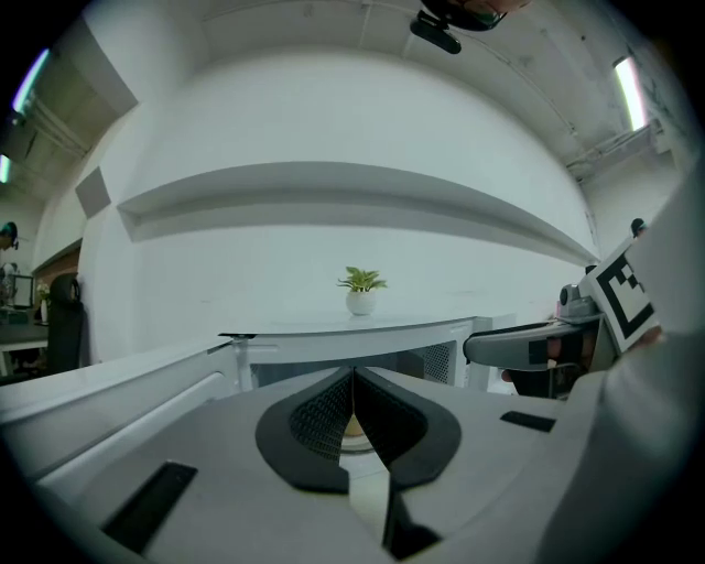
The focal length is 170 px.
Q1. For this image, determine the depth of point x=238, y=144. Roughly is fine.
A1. 43cm

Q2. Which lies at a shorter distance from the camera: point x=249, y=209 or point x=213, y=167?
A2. point x=213, y=167

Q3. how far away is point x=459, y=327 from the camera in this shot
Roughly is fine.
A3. 22cm

